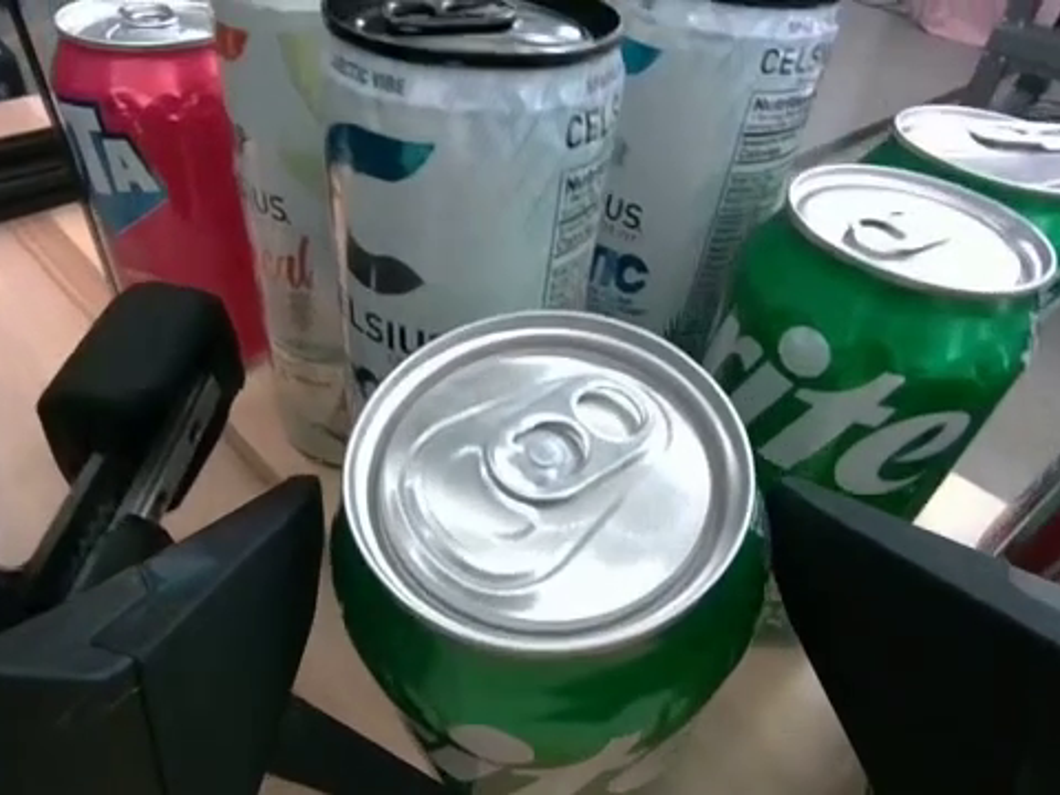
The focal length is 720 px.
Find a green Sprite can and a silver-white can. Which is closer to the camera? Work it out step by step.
Green Sprite can: at (550, 548), depth ~ 8.6 cm
Silver-white can: at (478, 80), depth ~ 11.1 cm
Depths: 8.6 < 11.1
Closer: green Sprite can
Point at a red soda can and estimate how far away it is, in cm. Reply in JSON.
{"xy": [138, 89], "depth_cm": 20.4}
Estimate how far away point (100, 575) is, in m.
0.128
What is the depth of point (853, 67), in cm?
334.5
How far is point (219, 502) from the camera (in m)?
0.289
